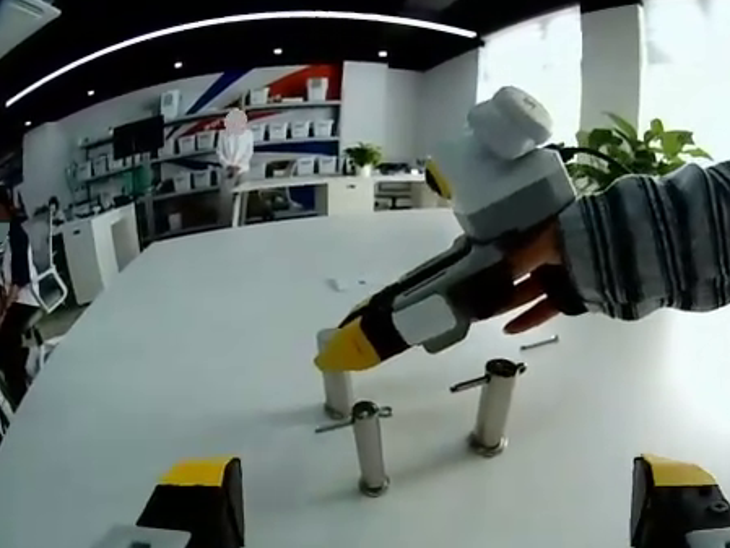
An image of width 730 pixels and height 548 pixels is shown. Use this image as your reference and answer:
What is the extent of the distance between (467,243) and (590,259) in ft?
0.271

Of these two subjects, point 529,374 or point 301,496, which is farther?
point 529,374

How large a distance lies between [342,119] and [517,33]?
2.868m

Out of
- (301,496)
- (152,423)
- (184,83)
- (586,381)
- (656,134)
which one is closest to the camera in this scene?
(301,496)

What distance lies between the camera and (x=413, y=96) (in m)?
5.167

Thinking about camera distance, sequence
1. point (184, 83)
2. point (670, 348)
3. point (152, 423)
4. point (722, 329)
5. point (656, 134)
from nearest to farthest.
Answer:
point (152, 423), point (670, 348), point (722, 329), point (656, 134), point (184, 83)

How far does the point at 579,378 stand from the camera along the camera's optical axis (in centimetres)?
25.4

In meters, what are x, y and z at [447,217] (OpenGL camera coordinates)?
(0.247, 0.176, -1.016)

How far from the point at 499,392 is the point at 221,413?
20.7 centimetres

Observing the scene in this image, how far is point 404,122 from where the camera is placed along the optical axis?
5238 millimetres

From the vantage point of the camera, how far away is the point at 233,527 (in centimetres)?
7.1

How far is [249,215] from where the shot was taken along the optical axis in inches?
170.11

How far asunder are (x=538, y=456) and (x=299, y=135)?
5252mm

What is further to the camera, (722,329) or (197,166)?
(197,166)

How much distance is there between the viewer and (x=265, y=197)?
171.97 inches

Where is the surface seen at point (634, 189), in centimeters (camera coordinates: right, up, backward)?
(13.1, 4.7, -13.0)

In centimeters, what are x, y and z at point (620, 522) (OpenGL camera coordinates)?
(13.9, -14.0, -11.5)

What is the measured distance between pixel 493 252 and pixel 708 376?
31.9 cm

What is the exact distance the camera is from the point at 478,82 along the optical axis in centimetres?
384.6

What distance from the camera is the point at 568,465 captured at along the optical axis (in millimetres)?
167

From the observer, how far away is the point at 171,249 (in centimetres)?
78.9

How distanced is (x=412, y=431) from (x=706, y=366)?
0.347 m

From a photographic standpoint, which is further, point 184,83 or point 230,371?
point 184,83
